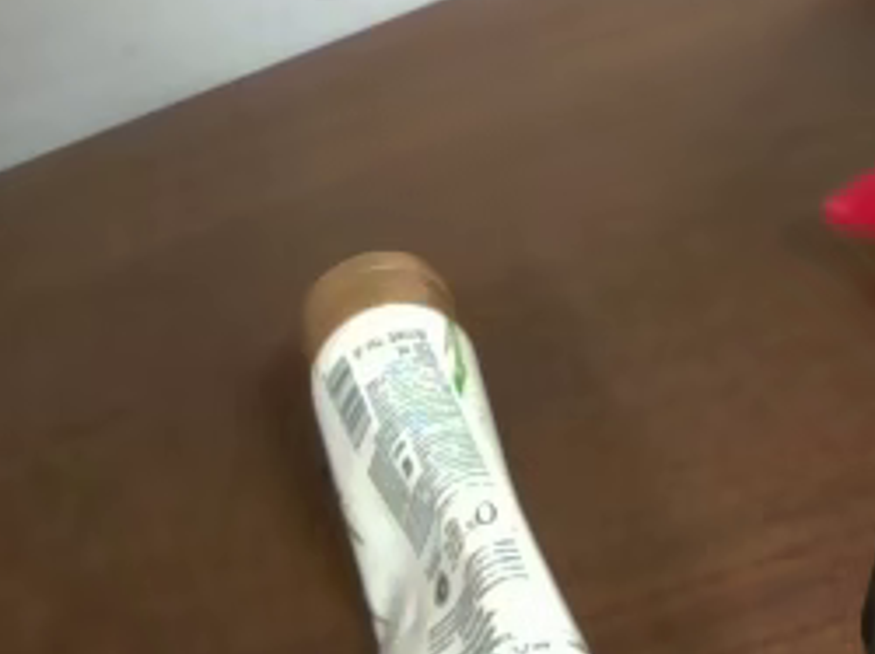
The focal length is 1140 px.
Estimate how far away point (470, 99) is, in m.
0.515
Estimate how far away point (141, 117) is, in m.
0.654
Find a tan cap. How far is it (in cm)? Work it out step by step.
Location: (372, 281)
Edges: (307, 313), (439, 276)
Span in pixels = sqrt((439 - 307)**2 + (313 - 276)**2) = 137 px
Real span ~ 4.1 cm
Depth = focal length * real span / span in pixels = 1140 * 4.1 / 137 = 34.1 cm
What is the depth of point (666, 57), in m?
0.474
